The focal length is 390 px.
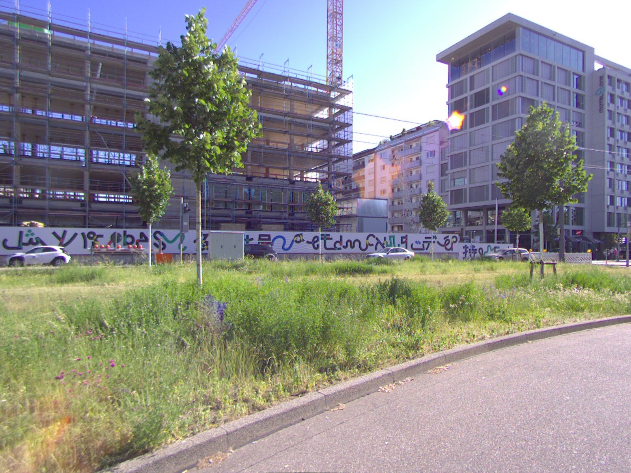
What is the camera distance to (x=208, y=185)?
4211 cm

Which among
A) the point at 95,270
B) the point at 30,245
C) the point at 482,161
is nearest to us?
the point at 95,270

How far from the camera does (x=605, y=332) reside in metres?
6.48

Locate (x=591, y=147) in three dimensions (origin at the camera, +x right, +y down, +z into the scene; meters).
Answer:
(47.66, -14.76, 68.15)

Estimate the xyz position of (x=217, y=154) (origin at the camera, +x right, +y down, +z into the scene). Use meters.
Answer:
(-1.93, -1.55, 7.59)

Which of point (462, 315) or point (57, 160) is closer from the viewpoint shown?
point (462, 315)

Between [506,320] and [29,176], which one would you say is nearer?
[506,320]

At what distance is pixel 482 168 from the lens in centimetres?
6495

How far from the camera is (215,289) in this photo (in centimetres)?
681

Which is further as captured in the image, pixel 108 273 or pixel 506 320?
pixel 108 273

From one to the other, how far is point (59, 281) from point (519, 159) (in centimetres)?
1622

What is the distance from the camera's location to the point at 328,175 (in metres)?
49.5

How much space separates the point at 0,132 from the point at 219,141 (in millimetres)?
44699

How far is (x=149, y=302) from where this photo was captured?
19.4 ft

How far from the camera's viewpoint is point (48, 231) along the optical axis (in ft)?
97.0

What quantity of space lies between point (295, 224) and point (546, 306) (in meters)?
39.3

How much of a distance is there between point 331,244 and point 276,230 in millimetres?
5862

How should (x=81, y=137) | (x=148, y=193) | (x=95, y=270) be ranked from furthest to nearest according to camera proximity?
(x=81, y=137) > (x=148, y=193) > (x=95, y=270)

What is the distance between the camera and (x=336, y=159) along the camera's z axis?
169ft

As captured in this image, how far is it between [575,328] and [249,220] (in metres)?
39.6

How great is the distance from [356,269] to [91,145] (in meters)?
29.8

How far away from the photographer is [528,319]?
22.9 ft

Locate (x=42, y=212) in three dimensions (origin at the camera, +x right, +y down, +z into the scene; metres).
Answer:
(-24.87, -2.11, 34.87)
